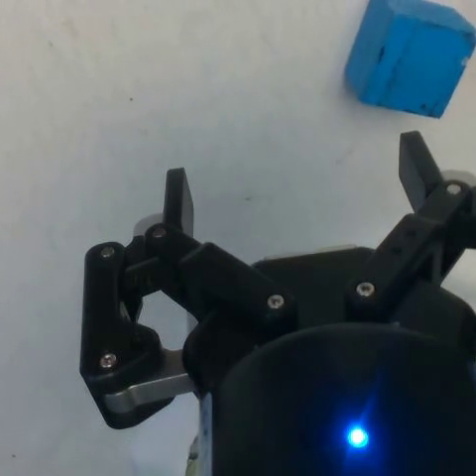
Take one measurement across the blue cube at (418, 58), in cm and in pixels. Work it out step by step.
True span ≈ 6.4 cm
Edges: (356, 38), (461, 73)
Span in the image = sqrt((461 - 356)^2 + (73 - 38)^2) = 111 px
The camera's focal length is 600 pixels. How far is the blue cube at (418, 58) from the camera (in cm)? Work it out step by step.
Depth = focal length * true span / span in the image = 600 * 6.4 / 111 = 34.6 cm
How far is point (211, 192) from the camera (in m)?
0.427
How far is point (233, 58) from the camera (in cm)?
37.0
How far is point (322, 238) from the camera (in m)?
0.449
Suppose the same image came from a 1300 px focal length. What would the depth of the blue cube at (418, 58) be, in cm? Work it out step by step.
Depth = focal length * true span / span in the image = 1300 * 6.4 / 111 = 75.0 cm
